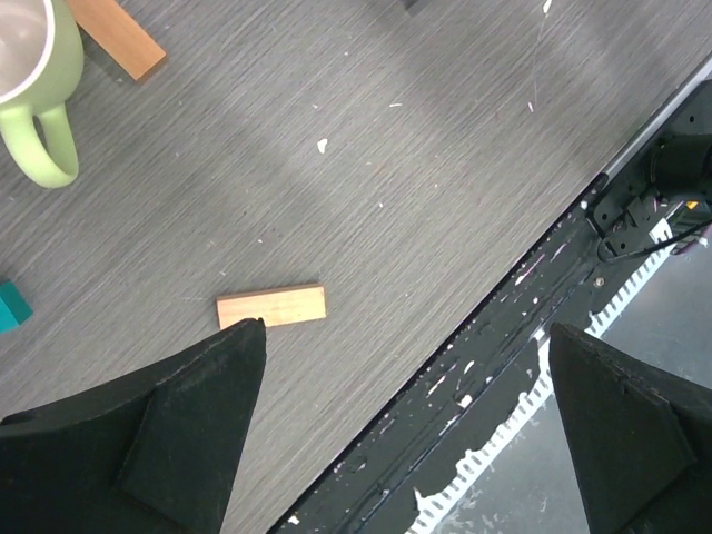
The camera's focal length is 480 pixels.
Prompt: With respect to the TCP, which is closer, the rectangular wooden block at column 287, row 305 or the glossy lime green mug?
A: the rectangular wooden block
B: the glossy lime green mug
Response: A: the rectangular wooden block

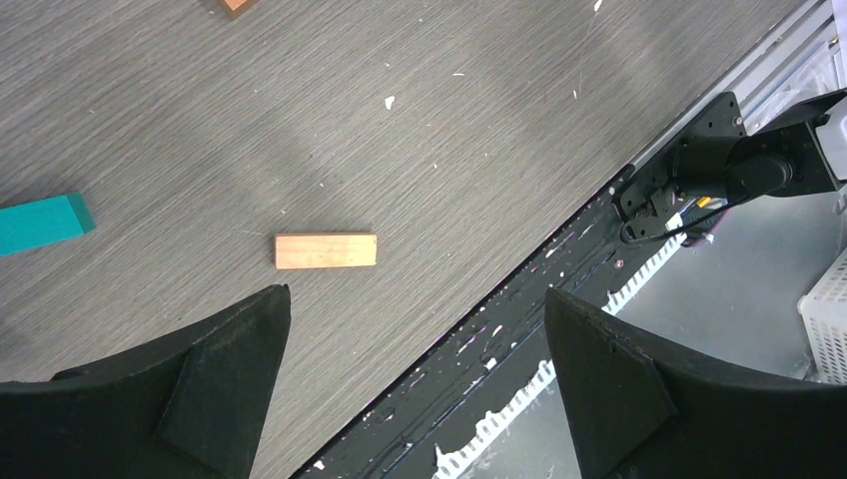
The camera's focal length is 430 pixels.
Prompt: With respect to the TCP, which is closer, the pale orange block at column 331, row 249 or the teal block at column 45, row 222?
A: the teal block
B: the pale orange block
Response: B: the pale orange block

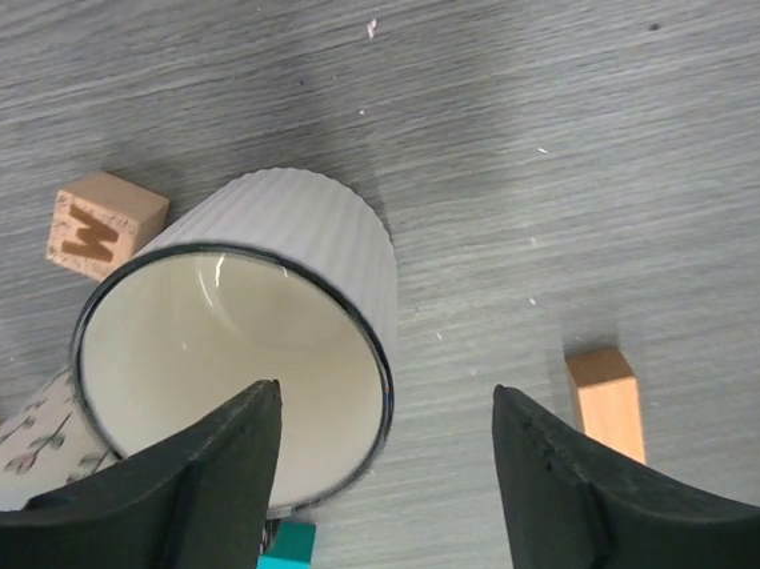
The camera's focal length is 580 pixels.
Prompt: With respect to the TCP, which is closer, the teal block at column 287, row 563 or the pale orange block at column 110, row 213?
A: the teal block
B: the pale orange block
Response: B: the pale orange block

